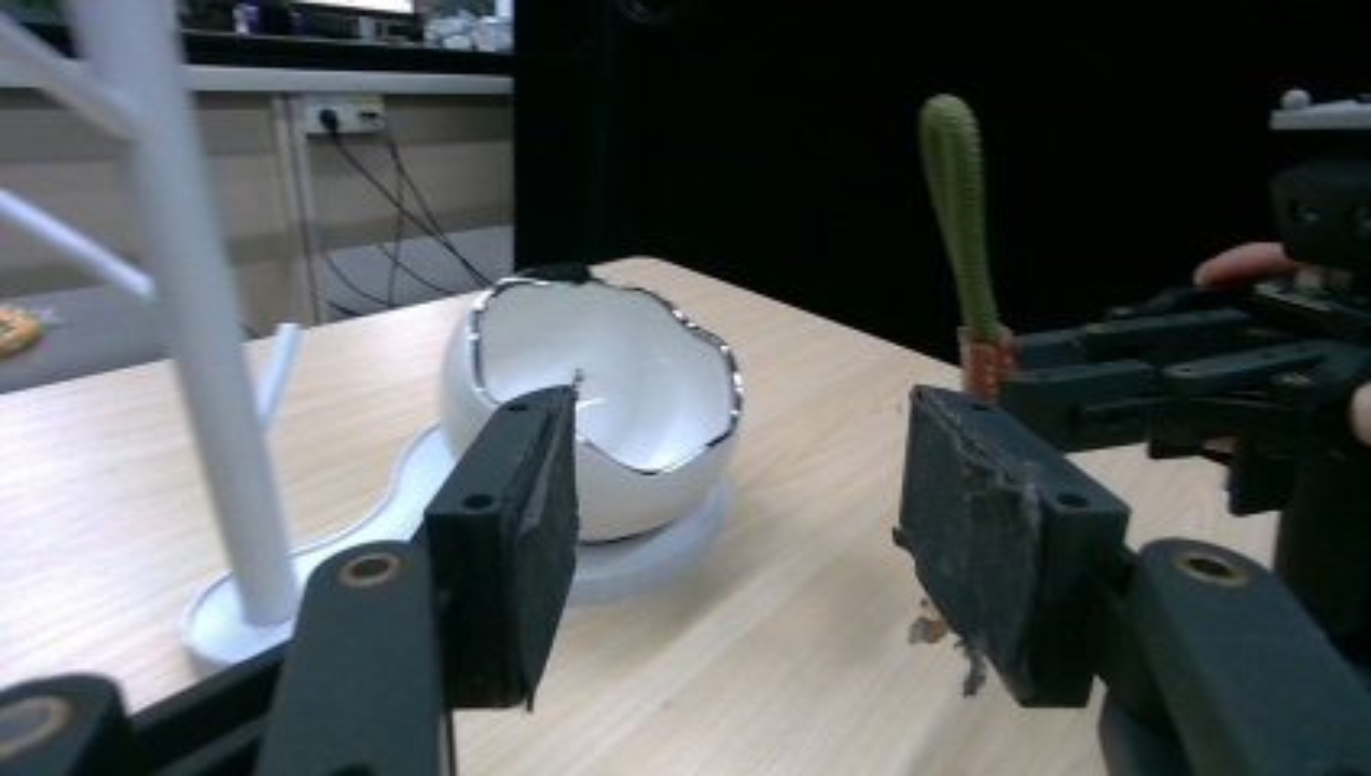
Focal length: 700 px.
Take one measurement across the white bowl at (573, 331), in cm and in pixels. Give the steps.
Actual size ≈ 12.6 cm
Edge pixels: (465, 314), (715, 482)
Size in the image = √((715 - 465)² + (482 - 314)²) = 301 px
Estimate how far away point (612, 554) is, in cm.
31.2
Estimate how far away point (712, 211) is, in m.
1.330
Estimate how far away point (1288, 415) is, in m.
0.172
